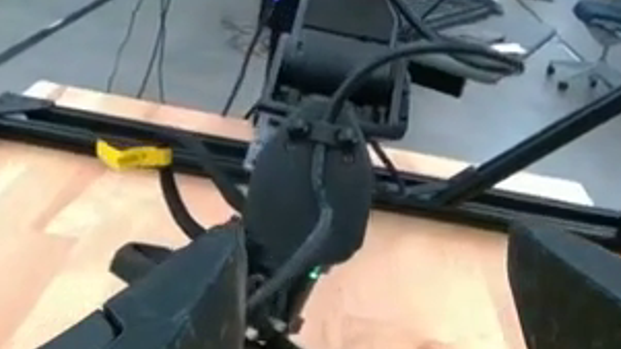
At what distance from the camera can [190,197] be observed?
0.686 meters

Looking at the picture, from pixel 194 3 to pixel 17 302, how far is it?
13.933 feet

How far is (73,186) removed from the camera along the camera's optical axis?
659mm

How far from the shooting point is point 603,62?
165.01 inches

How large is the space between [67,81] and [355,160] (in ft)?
10.047

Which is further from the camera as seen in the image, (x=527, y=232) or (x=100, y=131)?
(x=100, y=131)

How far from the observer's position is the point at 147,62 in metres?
3.500

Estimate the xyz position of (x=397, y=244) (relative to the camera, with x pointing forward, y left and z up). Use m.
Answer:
(0.677, -0.087, -0.069)

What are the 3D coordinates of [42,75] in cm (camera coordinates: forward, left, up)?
(313.3, 127.1, 47.2)

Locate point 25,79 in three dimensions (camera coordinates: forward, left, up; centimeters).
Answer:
(304.7, 131.3, 44.0)

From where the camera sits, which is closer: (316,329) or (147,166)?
(316,329)

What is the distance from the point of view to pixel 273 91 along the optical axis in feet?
1.237

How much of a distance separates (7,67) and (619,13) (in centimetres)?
357.5

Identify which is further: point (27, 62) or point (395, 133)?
point (27, 62)

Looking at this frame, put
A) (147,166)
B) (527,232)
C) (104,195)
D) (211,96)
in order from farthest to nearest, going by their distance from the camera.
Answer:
(211,96) > (147,166) > (104,195) > (527,232)

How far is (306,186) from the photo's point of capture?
1.027 ft

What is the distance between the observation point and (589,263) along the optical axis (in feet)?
0.281

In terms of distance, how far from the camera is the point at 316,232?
1.024 feet

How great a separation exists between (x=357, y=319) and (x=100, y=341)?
1.658 feet

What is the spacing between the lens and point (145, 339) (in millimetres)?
69

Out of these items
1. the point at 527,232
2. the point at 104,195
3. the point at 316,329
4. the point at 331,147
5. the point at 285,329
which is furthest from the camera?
the point at 104,195

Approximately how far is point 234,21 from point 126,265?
399.8cm

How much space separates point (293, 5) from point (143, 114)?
1.553 feet
